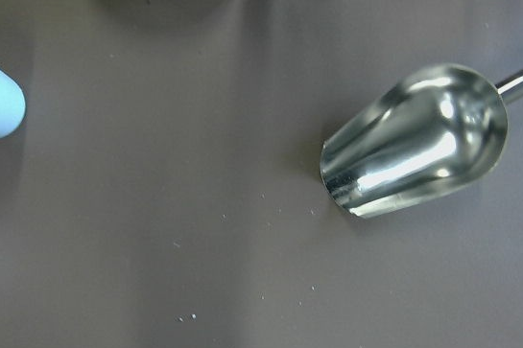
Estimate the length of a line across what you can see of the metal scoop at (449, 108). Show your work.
True size ≈ 9.4 cm
Edges: (425, 68), (488, 171)
Apparent size = √((488 − 425)² + (171 − 68)²) = 121 px
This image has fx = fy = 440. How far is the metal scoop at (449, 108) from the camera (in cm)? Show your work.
Depth = focal length × true size ÷ apparent size = 440 × 9.4 ÷ 121 = 34.2 cm
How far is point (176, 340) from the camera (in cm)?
37.0
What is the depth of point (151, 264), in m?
0.376
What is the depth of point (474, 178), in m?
0.348
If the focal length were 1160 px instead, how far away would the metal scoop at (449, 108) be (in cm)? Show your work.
Depth = focal length × true size ÷ apparent size = 1160 × 9.4 ÷ 121 = 90.1 cm
